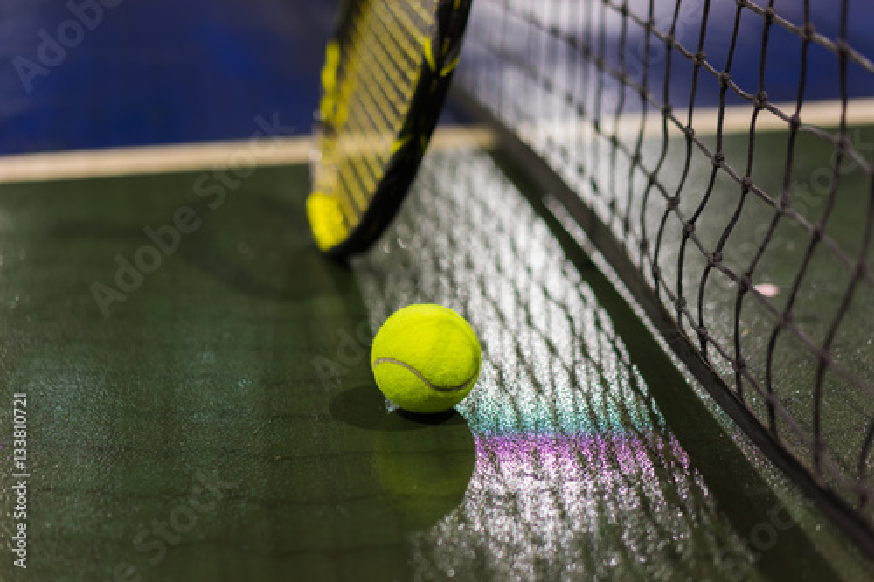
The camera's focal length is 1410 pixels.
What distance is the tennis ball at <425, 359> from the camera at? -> 85.3 centimeters.
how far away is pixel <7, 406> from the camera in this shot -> 90.8 centimeters.
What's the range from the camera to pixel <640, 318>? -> 101.4 centimeters.
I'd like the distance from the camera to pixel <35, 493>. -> 82.6 centimeters.
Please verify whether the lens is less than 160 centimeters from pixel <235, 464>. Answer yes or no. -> Yes.
